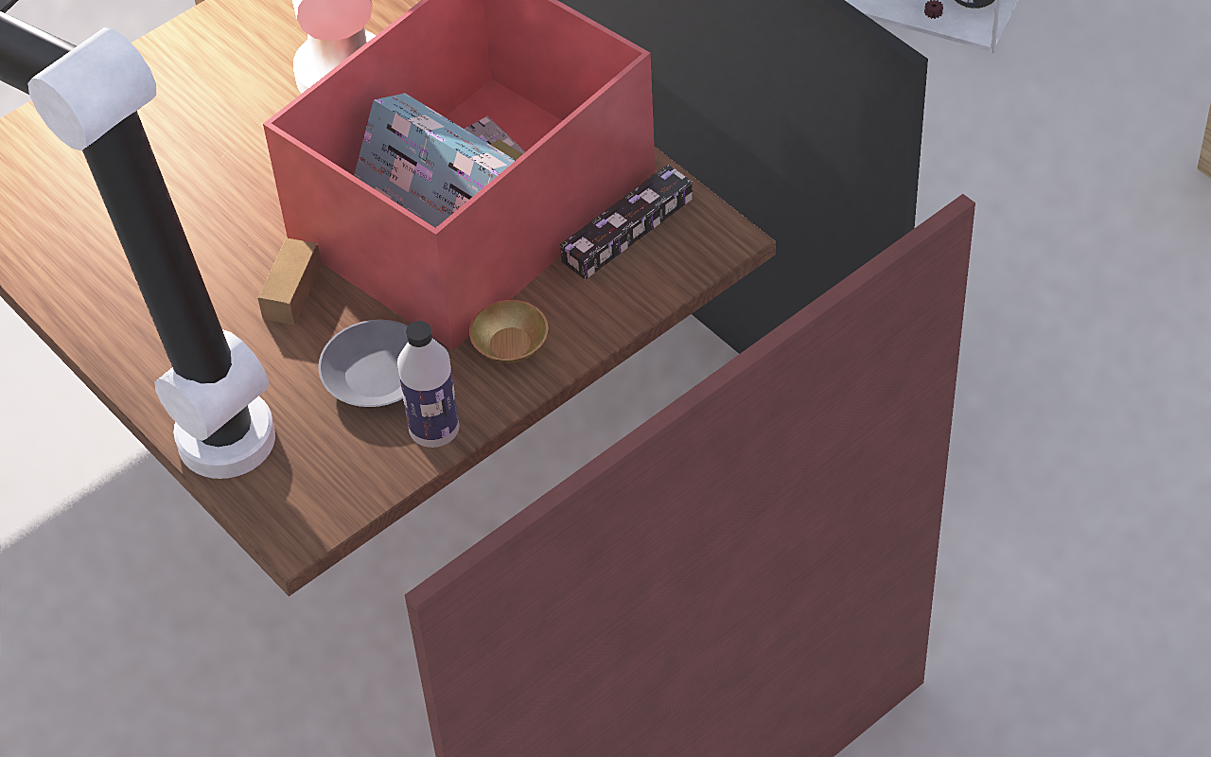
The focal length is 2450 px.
[INFO] distance camera to the plate at pixel column 364, row 363: 311 cm
[INFO] the bottle at pixel column 428, row 388 camera range: 293 cm
[INFO] the bowl at pixel column 508, row 330 camera depth: 313 cm
[INFO] depth to the box at pixel column 626, row 221: 319 cm
